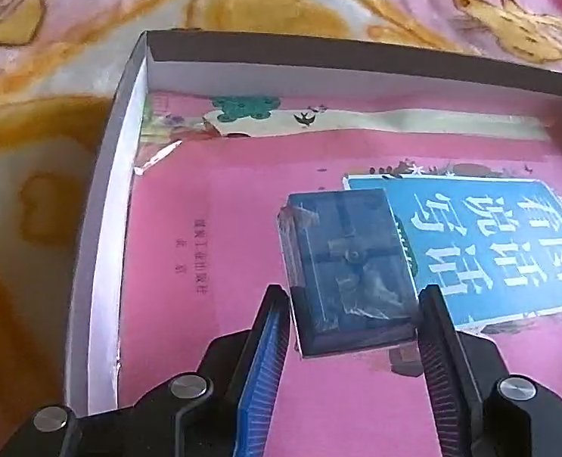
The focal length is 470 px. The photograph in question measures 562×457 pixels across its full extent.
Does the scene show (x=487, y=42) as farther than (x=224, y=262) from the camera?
Yes

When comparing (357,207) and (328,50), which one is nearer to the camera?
(357,207)

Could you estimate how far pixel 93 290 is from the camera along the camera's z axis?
0.408ft

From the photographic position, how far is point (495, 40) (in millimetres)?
370

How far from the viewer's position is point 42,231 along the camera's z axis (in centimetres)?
17.3

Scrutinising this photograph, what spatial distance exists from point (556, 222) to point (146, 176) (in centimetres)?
20.1

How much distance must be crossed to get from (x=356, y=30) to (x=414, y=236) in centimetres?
21.2

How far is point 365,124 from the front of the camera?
0.808ft

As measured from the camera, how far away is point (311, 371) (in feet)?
0.486

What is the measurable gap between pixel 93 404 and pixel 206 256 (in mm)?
80

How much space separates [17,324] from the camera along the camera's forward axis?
0.147 metres

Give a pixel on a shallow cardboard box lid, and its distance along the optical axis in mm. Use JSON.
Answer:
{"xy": [100, 191], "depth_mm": 146}

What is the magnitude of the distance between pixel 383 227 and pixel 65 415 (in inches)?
3.64

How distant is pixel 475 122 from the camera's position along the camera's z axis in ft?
0.870

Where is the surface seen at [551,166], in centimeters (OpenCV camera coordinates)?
(16.4, -3.6, 24.8)

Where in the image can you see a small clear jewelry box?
(346, 271)

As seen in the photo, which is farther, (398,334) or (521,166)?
(521,166)

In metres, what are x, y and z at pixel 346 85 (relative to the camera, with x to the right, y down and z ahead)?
(0.036, -0.082, 0.255)

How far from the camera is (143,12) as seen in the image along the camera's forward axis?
310mm

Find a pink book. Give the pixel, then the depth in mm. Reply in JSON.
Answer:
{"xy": [230, 252], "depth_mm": 178}
